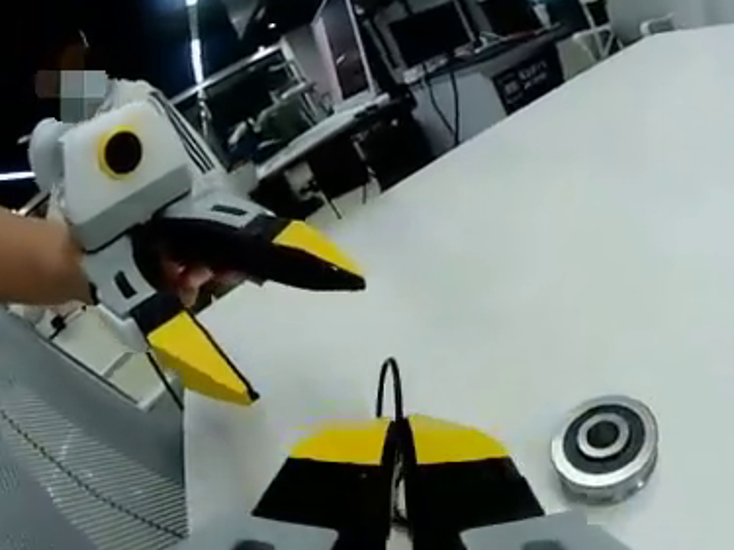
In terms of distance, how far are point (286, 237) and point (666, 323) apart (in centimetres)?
19.6

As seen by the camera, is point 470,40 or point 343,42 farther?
point 470,40

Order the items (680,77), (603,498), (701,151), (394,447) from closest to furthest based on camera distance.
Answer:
1. (394,447)
2. (603,498)
3. (701,151)
4. (680,77)

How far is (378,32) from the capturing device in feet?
13.589

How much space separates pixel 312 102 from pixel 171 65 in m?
1.763

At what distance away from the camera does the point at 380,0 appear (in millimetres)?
3971

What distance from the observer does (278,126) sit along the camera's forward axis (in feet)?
11.808

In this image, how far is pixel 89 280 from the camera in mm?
181

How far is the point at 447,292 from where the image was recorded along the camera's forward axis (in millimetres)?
304

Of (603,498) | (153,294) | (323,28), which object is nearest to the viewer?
(603,498)

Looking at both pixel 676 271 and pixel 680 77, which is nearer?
pixel 676 271

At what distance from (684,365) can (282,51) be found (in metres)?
5.049

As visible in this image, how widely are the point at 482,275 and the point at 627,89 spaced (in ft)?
1.483

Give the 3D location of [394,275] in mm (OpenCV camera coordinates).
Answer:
(24, 0, 368)

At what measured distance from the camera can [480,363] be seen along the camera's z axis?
0.740ft

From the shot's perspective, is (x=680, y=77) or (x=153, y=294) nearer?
(x=153, y=294)

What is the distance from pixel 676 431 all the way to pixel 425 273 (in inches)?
9.48

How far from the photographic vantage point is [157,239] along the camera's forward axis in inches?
8.70

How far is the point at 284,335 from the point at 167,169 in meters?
0.199

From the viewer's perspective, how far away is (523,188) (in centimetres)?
38.8

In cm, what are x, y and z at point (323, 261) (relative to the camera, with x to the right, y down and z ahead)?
(-1.9, -0.6, 18.4)

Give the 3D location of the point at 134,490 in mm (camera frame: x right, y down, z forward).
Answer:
(-160, 154, 227)

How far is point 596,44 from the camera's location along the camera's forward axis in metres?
1.703
